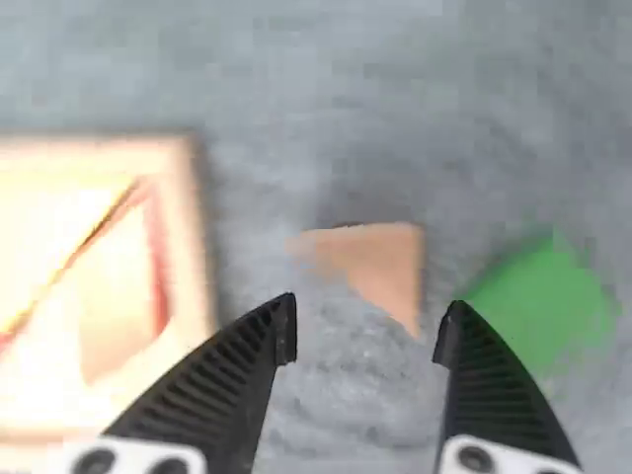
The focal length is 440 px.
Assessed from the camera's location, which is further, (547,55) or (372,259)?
(372,259)

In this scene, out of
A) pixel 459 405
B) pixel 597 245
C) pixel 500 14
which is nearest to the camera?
pixel 459 405

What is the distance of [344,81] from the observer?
0.116 meters

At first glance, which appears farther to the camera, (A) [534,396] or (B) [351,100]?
(B) [351,100]

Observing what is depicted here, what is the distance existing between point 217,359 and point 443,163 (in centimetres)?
7.8

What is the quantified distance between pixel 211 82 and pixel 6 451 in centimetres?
15.0

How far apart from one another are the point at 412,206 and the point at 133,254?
80 mm

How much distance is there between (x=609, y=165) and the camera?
0.406 ft

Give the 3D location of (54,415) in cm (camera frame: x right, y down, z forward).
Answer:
(-9.5, 6.2, 15.6)

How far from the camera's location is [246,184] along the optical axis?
12.6 centimetres

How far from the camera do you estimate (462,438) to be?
0.075 m

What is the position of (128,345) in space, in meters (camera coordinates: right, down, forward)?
(-0.061, 0.034, 0.140)

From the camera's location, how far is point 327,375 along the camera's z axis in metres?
0.152

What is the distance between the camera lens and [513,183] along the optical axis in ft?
0.413

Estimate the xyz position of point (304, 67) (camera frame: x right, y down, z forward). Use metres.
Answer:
(-0.005, -0.044, 0.114)

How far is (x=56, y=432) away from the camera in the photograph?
159 mm

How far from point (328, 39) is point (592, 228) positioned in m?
0.093

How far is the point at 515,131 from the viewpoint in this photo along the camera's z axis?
0.120 meters

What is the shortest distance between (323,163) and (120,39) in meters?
0.060

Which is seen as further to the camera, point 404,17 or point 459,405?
point 404,17

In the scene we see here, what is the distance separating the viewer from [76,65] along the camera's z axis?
0.375ft

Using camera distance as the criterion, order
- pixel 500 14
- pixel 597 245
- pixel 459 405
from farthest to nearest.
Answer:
pixel 597 245, pixel 500 14, pixel 459 405

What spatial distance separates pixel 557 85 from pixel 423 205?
46mm
